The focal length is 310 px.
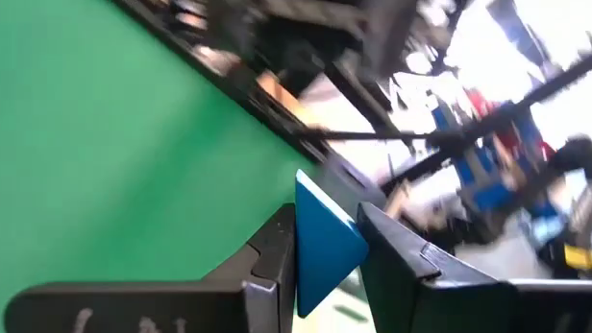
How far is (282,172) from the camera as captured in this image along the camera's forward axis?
0.514 m

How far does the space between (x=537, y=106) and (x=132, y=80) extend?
23.44 inches

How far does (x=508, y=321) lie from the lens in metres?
0.037

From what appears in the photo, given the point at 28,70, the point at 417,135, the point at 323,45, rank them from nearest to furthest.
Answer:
the point at 323,45, the point at 28,70, the point at 417,135

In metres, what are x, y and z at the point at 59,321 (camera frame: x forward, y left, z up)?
(0.036, 0.028, -0.018)

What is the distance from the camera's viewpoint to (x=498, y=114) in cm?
50.8

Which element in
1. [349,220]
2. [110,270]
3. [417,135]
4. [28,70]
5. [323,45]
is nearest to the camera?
[349,220]

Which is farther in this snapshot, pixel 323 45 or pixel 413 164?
pixel 413 164

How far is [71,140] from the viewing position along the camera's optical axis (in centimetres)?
29.7

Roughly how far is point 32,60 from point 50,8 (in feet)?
0.323

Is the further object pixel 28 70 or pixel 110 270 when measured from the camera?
pixel 28 70

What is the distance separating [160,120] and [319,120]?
35.7cm

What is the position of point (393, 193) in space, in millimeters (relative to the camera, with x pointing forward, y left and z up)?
(616, -193, -53)

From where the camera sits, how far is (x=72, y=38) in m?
0.363

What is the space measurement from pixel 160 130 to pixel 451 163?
481 millimetres

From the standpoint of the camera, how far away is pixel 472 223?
0.689 metres

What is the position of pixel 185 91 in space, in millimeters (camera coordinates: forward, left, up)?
(454, 161, 110)

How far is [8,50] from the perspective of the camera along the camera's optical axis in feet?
0.992

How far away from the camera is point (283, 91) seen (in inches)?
24.48

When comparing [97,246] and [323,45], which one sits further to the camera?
[97,246]

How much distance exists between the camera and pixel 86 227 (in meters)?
0.265

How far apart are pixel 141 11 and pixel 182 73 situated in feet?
0.357

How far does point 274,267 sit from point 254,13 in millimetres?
174
